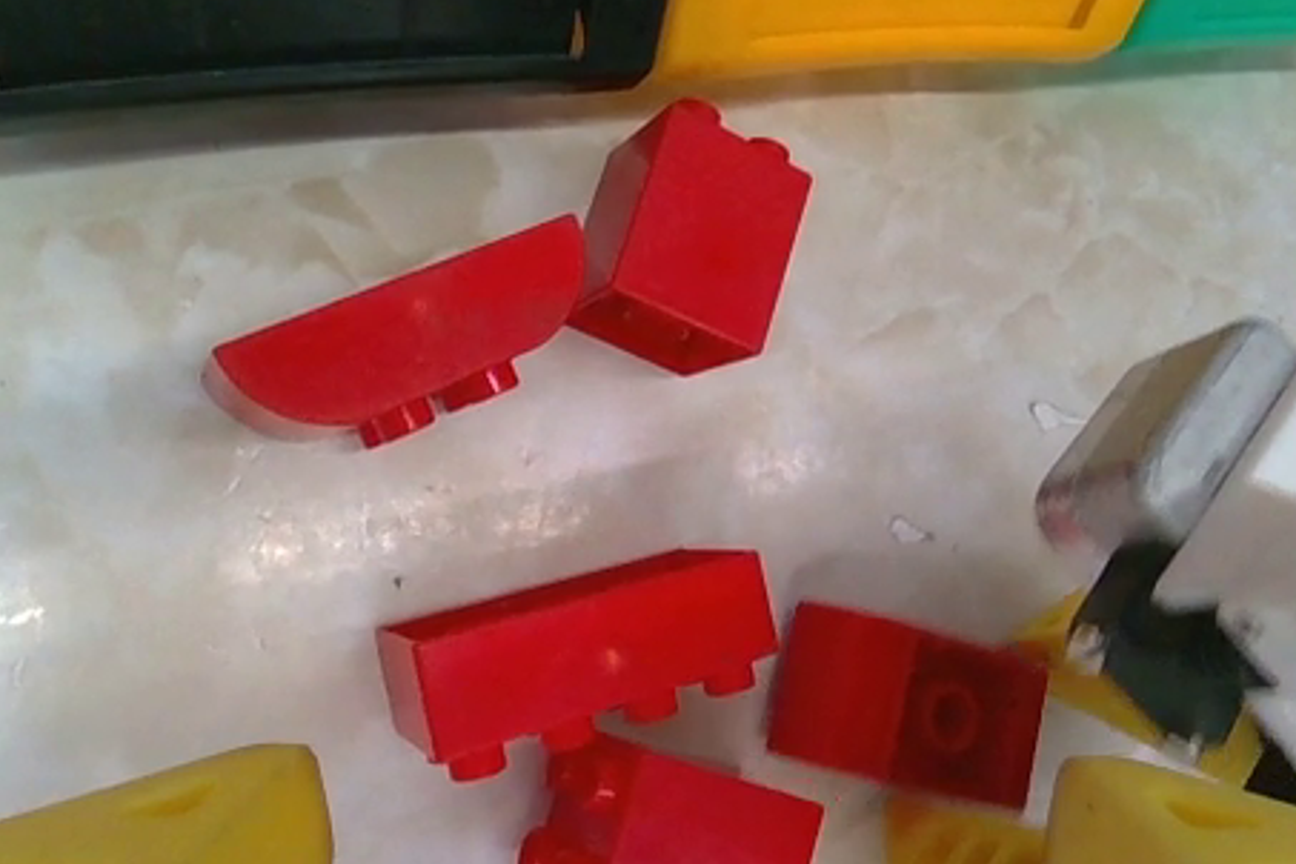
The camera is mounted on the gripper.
Prompt: The upturned red lego @ (908, 705), length end to end?
Response: 5.2 centimeters

Prompt: What is the distance between the camera and the block @ (699, 233)?
Response: 20.5 centimeters

Prompt: Measure the width of the upturned red lego @ (908, 705) from the image.
Response: 3.1 centimeters

Prompt: How far away does the upturned red lego @ (908, 705) sit from the point where this was shot?
Response: 22.0 centimeters

